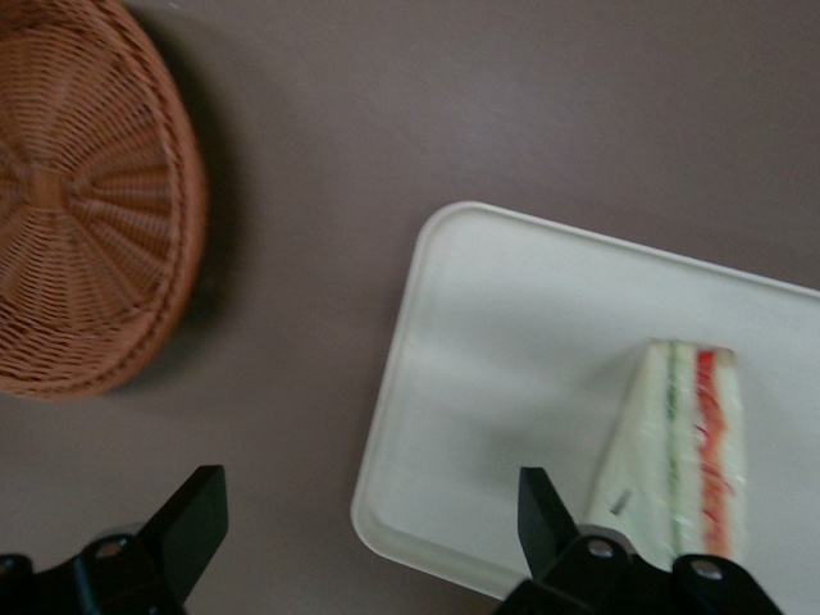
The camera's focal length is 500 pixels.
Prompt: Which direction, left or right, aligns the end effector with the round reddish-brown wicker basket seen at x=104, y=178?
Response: left

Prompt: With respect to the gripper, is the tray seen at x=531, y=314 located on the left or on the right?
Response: right

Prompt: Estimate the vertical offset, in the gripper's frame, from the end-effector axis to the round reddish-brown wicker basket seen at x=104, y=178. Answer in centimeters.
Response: up by 11.6

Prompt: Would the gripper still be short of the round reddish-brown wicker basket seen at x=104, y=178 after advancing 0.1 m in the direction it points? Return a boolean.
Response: true

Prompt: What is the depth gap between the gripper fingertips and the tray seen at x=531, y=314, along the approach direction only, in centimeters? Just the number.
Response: 16.4

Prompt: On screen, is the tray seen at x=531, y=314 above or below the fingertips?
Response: above

